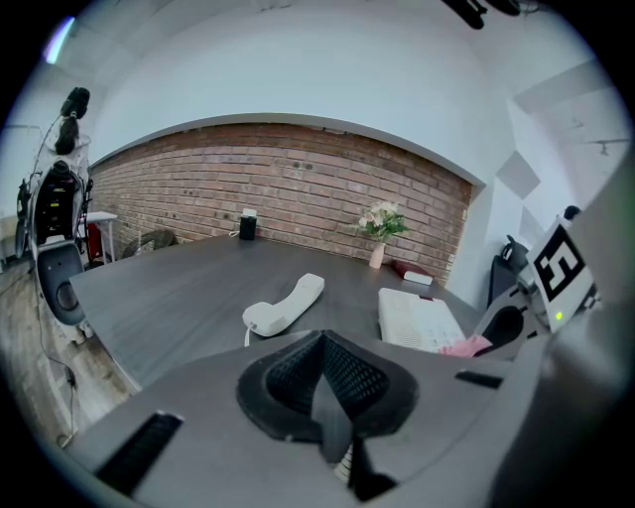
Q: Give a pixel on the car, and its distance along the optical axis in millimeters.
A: I can't see the car here.
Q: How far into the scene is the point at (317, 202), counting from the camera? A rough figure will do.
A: Its depth is about 792 mm.
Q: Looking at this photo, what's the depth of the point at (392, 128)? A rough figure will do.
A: It's 554 mm away.
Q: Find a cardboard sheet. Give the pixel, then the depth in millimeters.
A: I can't find the cardboard sheet in this picture.
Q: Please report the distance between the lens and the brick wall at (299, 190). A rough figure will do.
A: Somewhere near 780 mm.
